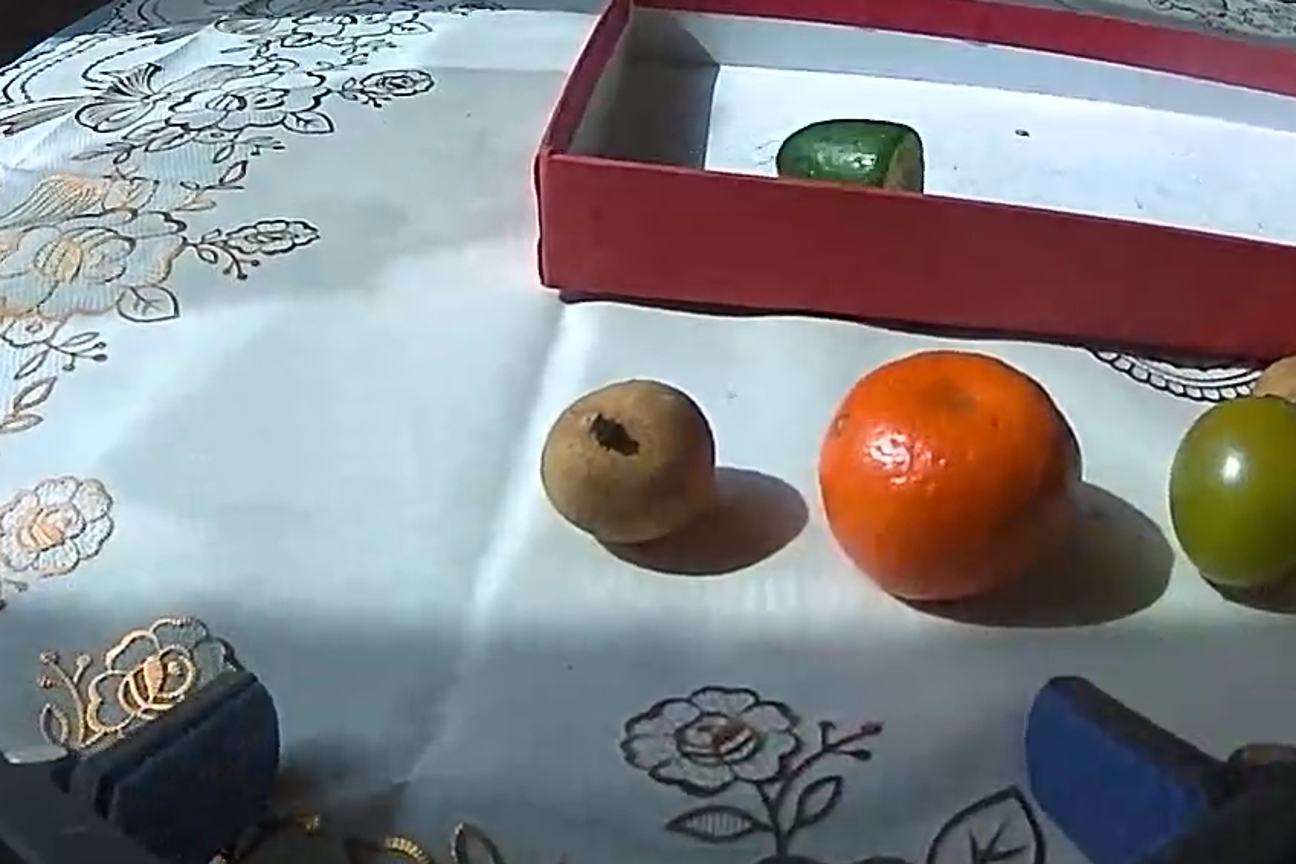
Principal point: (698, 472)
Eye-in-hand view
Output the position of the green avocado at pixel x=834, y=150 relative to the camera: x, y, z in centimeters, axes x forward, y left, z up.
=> (27.3, -4.4, 6.4)
